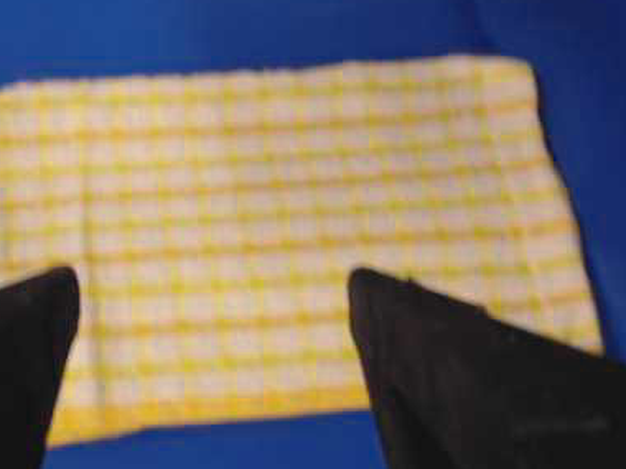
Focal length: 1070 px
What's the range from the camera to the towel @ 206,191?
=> 38.6 cm
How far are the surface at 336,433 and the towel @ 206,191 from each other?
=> 10.0 cm
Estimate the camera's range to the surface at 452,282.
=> 37.5 cm
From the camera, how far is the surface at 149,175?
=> 38.8 cm
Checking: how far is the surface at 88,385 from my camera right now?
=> 34.3 cm
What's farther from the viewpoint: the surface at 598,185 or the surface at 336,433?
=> The surface at 598,185
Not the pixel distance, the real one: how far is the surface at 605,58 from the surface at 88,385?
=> 23.8 cm
